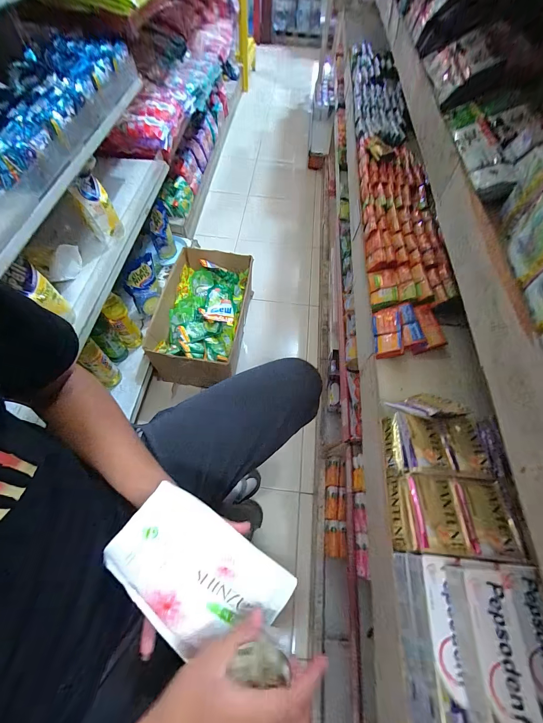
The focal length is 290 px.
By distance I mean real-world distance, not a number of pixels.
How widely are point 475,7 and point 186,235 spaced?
1.12 meters

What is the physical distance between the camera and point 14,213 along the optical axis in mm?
579

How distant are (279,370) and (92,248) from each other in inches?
26.58

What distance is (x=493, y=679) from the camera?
26.5 centimetres

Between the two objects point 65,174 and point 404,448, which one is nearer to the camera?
point 404,448

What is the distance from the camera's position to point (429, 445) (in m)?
0.43

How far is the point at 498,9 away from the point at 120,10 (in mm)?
905

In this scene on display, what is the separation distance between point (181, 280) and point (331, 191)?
1031 mm

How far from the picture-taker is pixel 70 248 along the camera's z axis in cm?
75.8

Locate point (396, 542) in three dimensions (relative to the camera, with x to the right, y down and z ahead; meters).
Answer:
(0.175, 0.252, 0.403)

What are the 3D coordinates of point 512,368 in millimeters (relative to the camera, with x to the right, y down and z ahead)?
(262, 8, 314)

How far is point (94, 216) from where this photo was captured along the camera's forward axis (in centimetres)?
75.5

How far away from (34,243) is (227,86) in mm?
1673

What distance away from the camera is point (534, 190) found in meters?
0.34

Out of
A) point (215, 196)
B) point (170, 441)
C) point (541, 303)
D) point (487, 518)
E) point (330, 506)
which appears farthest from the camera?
point (215, 196)

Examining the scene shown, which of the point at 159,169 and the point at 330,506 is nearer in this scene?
the point at 330,506

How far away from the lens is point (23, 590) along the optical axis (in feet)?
0.75

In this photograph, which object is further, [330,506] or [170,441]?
[330,506]

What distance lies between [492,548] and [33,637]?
1.570 ft

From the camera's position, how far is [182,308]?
3.592 feet

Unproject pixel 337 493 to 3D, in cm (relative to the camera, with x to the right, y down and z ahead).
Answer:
(18.9, 38.0, 83.0)

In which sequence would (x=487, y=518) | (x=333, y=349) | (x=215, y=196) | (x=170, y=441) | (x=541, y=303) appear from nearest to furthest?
(x=541, y=303) < (x=487, y=518) < (x=170, y=441) < (x=333, y=349) < (x=215, y=196)

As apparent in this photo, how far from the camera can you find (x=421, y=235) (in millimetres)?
687
